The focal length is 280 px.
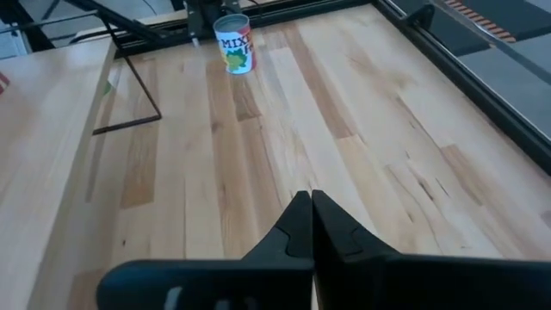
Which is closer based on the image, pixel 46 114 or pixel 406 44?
pixel 46 114

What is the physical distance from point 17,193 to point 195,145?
0.771 ft

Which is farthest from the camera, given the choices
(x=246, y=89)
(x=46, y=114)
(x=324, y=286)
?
(x=246, y=89)

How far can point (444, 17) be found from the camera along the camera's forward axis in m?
2.29

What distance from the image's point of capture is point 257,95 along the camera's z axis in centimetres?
49.6

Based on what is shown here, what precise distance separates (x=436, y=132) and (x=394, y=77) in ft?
0.44

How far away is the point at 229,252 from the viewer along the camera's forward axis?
0.32m

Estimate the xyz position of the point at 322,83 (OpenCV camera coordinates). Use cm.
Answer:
(7.9, -13.3, 49.8)

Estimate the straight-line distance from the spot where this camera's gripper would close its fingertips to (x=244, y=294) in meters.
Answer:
0.07

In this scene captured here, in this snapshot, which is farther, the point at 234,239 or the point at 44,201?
the point at 234,239

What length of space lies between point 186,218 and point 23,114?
0.663ft

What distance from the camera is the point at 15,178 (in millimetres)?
231

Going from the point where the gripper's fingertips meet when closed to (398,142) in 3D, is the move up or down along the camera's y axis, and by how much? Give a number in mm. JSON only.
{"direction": "up", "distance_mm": 40}

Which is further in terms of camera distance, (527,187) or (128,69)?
(128,69)

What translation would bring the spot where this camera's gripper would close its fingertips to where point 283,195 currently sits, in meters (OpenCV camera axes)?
(-0.003, 0.030, 0.255)

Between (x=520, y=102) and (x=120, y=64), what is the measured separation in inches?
80.22

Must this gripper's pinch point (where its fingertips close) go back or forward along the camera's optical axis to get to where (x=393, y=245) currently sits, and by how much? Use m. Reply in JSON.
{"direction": "forward", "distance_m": 0.199}

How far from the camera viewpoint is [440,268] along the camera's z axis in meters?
0.04

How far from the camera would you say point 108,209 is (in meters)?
0.38

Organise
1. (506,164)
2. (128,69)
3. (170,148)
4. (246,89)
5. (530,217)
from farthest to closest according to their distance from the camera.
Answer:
(128,69) → (246,89) → (170,148) → (506,164) → (530,217)

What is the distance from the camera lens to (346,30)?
1.967ft

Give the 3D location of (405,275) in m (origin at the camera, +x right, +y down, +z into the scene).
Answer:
(0.018, 0.016, 0.039)

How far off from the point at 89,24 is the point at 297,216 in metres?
0.89

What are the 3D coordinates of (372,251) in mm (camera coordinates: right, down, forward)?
(21, 21, 63)

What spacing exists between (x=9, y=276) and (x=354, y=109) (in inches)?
16.83

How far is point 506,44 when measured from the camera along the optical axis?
1982 millimetres

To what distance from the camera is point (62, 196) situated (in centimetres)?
21.6
